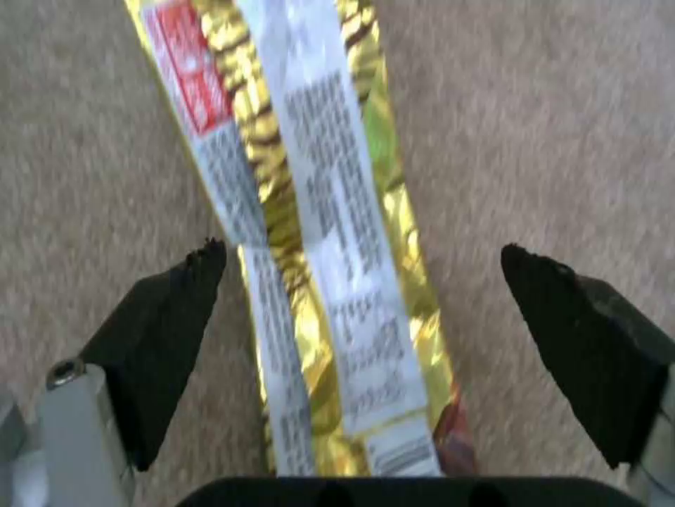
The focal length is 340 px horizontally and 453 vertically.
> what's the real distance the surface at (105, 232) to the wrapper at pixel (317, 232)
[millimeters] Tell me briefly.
Around 83 mm, point to point.
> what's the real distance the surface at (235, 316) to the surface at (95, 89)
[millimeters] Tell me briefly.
Around 97 mm, point to point.
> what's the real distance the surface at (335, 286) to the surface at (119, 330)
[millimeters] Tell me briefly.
Around 80 mm, point to point.
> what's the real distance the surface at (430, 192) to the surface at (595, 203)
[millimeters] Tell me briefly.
Around 102 mm, point to point.
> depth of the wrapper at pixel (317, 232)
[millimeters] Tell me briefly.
The wrapper at pixel (317, 232) sits about 138 mm away.
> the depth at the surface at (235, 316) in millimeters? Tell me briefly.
The depth is 138 mm.
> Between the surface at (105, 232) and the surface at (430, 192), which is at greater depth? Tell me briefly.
Farther: the surface at (430, 192)
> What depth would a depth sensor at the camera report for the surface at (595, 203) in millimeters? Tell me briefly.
193 mm, roughly.
